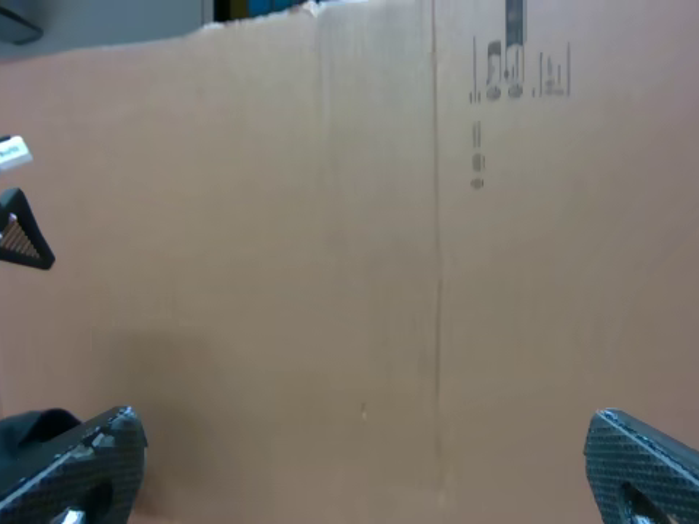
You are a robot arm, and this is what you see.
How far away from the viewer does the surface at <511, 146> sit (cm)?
About 54.4 centimeters.

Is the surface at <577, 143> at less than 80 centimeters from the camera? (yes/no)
Yes.

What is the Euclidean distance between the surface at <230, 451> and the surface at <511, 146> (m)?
roughly 0.587 meters

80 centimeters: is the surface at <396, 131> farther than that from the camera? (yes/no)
No.

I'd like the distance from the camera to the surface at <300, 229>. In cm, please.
64.3 centimeters.

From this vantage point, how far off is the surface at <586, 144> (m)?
Approximately 0.518 meters.

